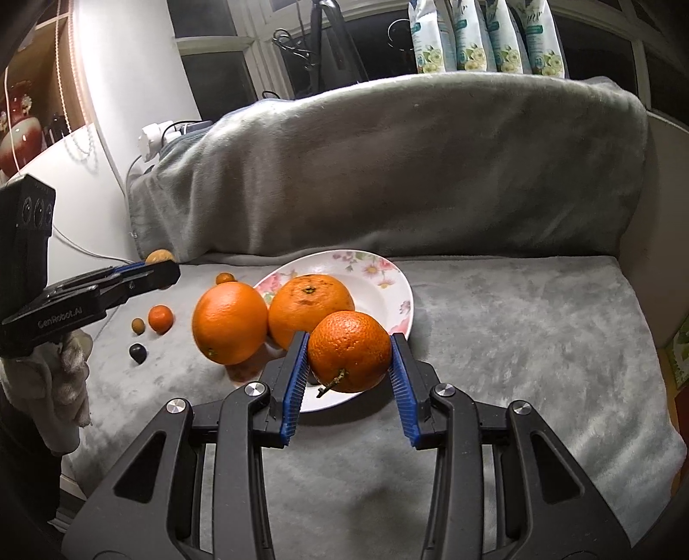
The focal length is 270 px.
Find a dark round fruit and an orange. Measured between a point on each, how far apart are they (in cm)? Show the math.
Dark round fruit: pixel (138, 353), depth ≈ 26.8 cm
Orange: pixel (310, 303), depth ≈ 19.6 cm
Gap in the image plane ≈ 27.4 cm
Depth gap = 26.8 − 19.6 = 7.2 cm
Distance = √(gap in the image plane² + depth gap²) = √(27.4² + 7.2²) = 28.3 cm
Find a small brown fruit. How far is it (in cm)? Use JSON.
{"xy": [138, 325], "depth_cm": 31.7}
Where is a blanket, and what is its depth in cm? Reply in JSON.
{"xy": [516, 323], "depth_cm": 19.0}
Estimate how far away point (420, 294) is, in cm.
25.1
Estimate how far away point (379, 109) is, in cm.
21.0
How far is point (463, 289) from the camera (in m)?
0.239
